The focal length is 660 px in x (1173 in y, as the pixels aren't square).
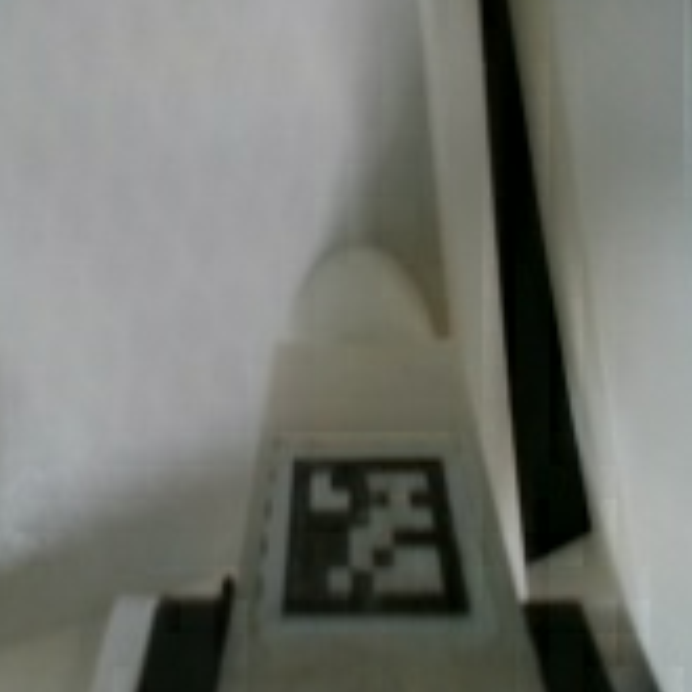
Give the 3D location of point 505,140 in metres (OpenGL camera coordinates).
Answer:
(0.028, 0.020, -0.116)

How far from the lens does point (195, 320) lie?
0.441 ft

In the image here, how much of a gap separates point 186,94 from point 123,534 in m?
0.051

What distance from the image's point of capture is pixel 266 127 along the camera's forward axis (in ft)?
0.415

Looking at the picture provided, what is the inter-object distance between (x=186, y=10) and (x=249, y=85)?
14mm

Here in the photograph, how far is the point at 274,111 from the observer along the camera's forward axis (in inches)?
4.95

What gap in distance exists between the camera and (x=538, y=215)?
0.120 metres

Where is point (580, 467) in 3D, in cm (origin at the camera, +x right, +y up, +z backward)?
(4.5, -1.3, -13.1)

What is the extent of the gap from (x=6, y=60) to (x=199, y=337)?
47 mm

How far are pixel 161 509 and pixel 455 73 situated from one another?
7.4 cm

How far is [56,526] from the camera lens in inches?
5.26

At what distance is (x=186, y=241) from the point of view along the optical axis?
13.1 centimetres

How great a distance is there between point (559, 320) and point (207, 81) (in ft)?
0.235

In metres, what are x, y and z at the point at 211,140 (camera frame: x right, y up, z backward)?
(-0.026, 0.022, -0.127)

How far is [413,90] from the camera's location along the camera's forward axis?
0.390 ft

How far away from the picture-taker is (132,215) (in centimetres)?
13.0

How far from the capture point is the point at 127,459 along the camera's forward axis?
5.43 inches
